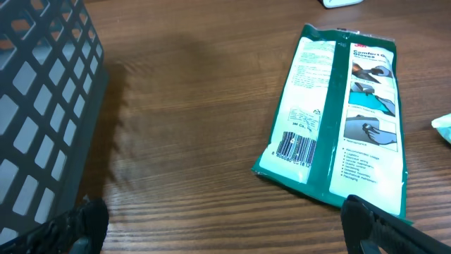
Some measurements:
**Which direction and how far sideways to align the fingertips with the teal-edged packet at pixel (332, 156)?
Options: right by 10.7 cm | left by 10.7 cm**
right by 10.7 cm

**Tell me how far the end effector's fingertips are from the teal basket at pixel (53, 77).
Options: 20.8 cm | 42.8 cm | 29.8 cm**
20.8 cm

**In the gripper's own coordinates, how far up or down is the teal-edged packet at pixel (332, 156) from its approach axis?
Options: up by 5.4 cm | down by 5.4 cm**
down by 5.4 cm

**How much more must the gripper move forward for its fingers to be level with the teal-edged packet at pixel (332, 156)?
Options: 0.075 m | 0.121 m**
0.121 m

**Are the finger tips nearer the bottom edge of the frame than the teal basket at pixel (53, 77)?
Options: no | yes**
yes

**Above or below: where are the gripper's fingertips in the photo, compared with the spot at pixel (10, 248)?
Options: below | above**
above

